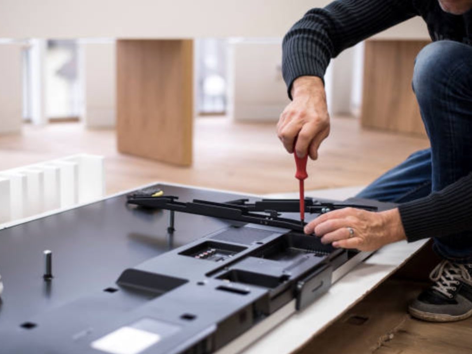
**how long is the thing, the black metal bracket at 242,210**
0.47 m

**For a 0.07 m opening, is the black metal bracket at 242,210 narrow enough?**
yes

